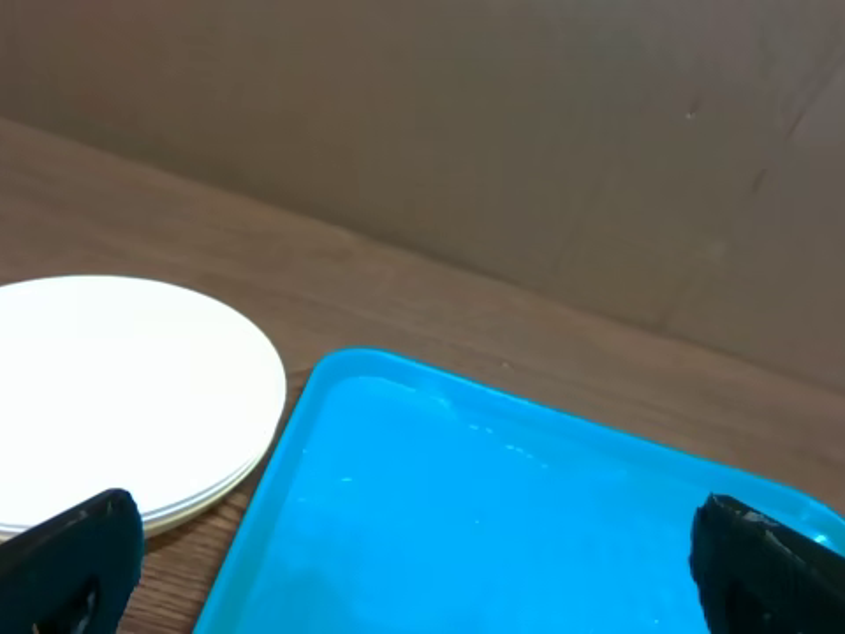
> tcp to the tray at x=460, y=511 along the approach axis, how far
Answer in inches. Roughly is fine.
7
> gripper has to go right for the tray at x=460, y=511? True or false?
true
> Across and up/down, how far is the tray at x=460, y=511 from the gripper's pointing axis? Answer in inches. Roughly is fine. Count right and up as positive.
1, -7
